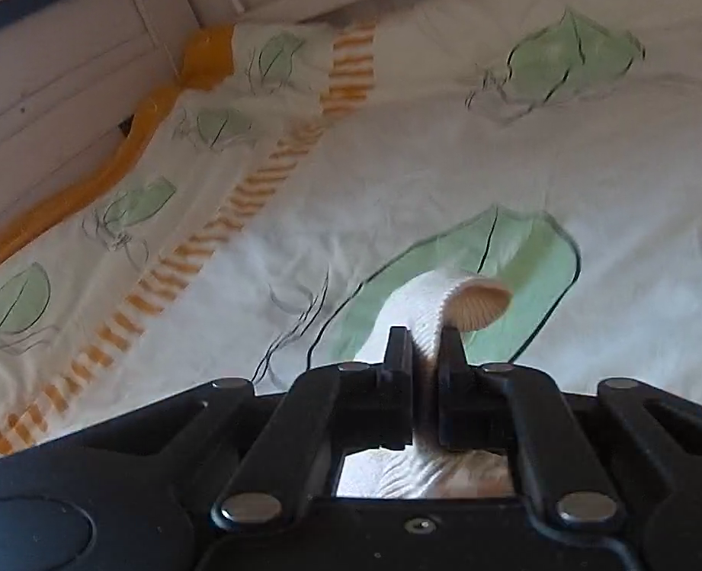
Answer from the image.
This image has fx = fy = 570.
I need to know which of point column 575, row 351 and point column 95, row 324 is farther from the camera.
Point column 95, row 324.

Range to point column 514, row 397?
0.089 metres.

Determine whether point column 658, row 329 is positioned farther from the camera than point column 78, row 393. Write 1 for yes and 0 for no.
0

please estimate depth for point column 572, row 23
0.812 metres.

Give me the range from the camera to point column 358, row 259.
0.617 metres.

What is the direct line distance between point column 514, row 397 and point column 95, row 324?
0.765 metres.

